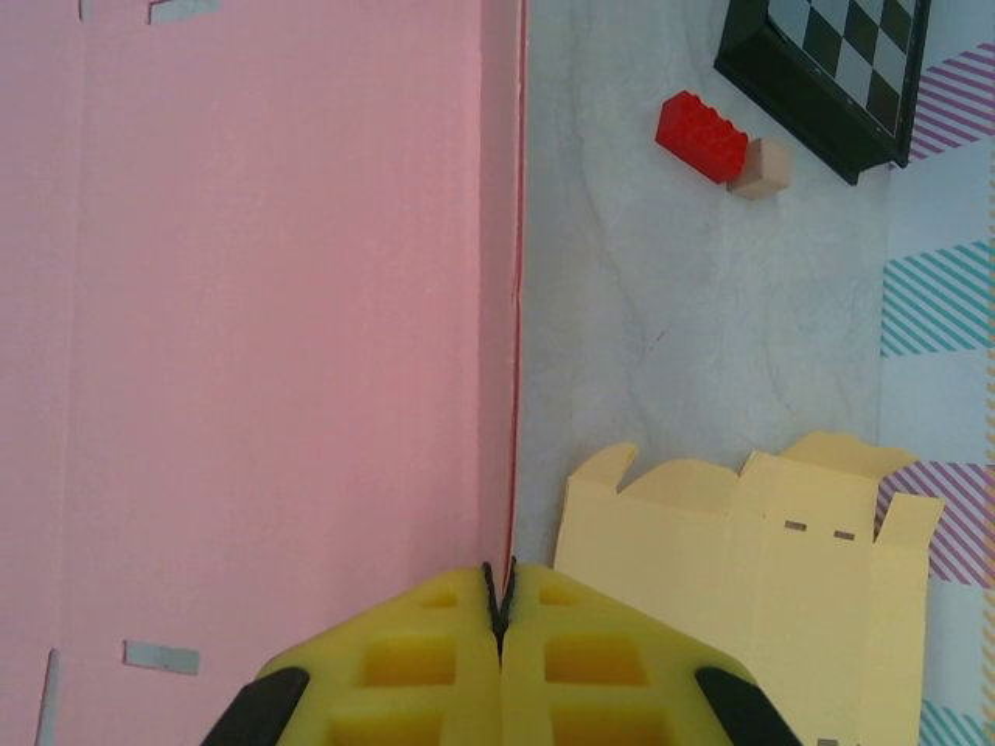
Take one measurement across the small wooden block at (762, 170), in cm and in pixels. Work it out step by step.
Real size ≈ 3.6 cm
Edge pixels: (745, 161), (789, 185)
Size in pixels = √((789 − 745)² + (185 − 161)²) = 50 px
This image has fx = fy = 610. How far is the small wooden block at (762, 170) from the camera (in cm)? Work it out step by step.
Depth = focal length × real size / size in pixels = 610 × 3.6 / 50 = 43.9 cm
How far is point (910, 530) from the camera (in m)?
0.450
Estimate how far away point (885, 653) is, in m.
0.443
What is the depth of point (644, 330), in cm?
39.2
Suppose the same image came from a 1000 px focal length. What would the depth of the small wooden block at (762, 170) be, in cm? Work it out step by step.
Depth = focal length × real size / size in pixels = 1000 × 3.6 / 50 = 72.0 cm
